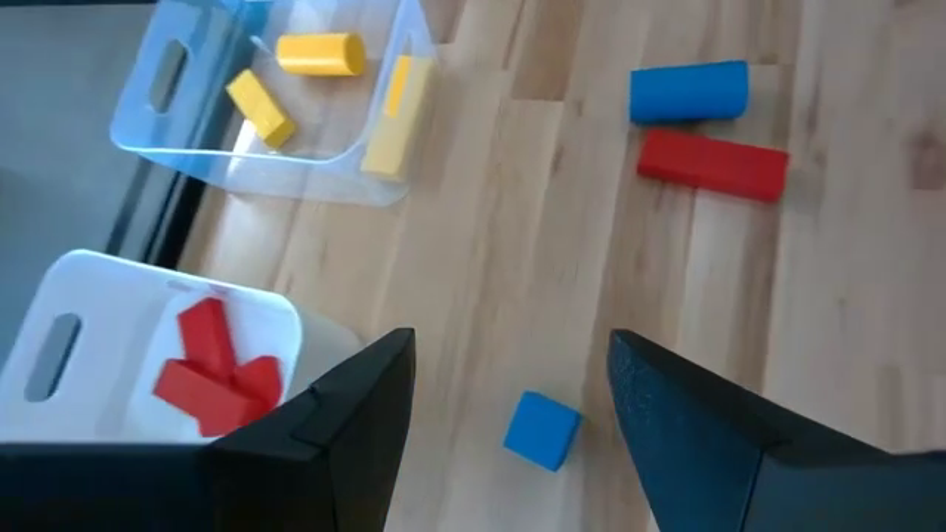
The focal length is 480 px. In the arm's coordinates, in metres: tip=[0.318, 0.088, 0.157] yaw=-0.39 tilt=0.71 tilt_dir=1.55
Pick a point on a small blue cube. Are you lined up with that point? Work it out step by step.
Small blue cube: pixel (543, 427)
Going straight down, the gripper lands at: (588, 393)
Gap right in the picture ≈ -0.021 m
Gap up in the picture ≈ -0.017 m
Picture right, in the arm's axes = (cos(yaw), sin(yaw)) = (cos(-0.39), sin(-0.39)) = (0.925, -0.380)
Picture up, in the arm's axes = (-sin(yaw), cos(yaw)) = (0.380, 0.925)
Move = gap right × picture right + gap up × picture up = -0.021 × (0.925, -0.380) + (-0.017) × (0.380, 0.925) = (-0.026, -0.008) m
New position = tip + move = (0.318, 0.088) + (-0.026, -0.008) = (0.292, 0.080) m
Length of the move = √((-0.026)² + (-0.008)²) = 0.027 m
Lined up (within 0.02 m)? 0.027 ≥ 0.02, so no
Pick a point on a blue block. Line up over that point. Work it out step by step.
Blue block: pixel (698, 90)
Going straight down, the gripper lands at: (588, 393)
Gap right in the picture ≈ 0.076 m
Gap up in the picture ≈ 0.162 m
Picture right, in the arm's axes = (cos(yaw), sin(yaw)) = (cos(-0.39), sin(-0.39)) = (0.925, -0.380)
Picture up, in the arm's axes = (-sin(yaw), cos(yaw)) = (0.380, 0.925)
Move = gap right × picture right + gap up × picture up = 0.076 × (0.925, -0.380) + 0.162 × (0.380, 0.925) = (0.132, 0.121) m
New position = tip + move = (0.318, 0.088) + (0.132, 0.121) = (0.450, 0.209) m
Length of the move = √(0.132² + 0.121²) = 0.179 m
Already lined up (within 0.02 m)? 0.179 ≥ 0.02, so no
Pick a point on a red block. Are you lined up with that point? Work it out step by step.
Red block: pixel (733, 169)
Going straight down, the gripper lands at: (588, 393)
Gap right in the picture ≈ 0.089 m
Gap up in the picture ≈ 0.117 m
Picture right, in the arm's axes = (cos(yaw), sin(yaw)) = (cos(-0.39), sin(-0.39)) = (0.925, -0.380)
Picture up, in the arm's axes = (-sin(yaw), cos(yaw)) = (0.380, 0.925)
Move = gap right × picture right + gap up × picture up = 0.089 × (0.925, -0.380) + 0.117 × (0.380, 0.925) = (0.127, 0.074) m
New position = tip + move = (0.318, 0.088) + (0.127, 0.074) = (0.445, 0.162) m
Length of the move = √(0.127² + 0.074²) = 0.147 m
Lined up (within 0.02 m)? 0.147 ≥ 0.02, so no
